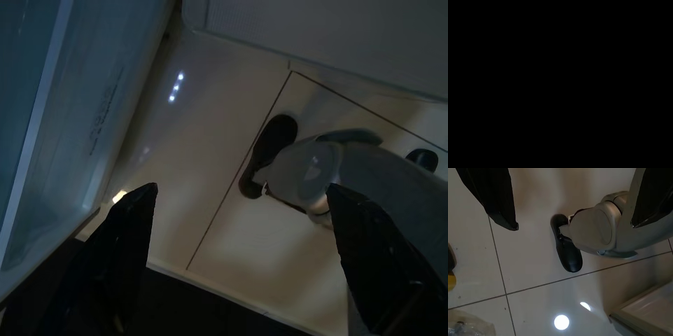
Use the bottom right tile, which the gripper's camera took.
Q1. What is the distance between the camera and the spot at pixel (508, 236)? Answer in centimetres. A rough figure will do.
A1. The depth is 60 cm.

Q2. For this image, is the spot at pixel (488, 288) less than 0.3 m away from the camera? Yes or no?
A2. No

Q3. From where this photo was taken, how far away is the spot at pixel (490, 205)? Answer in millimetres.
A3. It's about 80 mm away.

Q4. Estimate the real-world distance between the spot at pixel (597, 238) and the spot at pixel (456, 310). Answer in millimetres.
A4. 477 mm

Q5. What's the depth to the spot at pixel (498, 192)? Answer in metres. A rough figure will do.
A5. It's roughly 0.08 m from the lens.

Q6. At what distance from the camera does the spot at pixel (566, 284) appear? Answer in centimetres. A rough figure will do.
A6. About 60 cm.

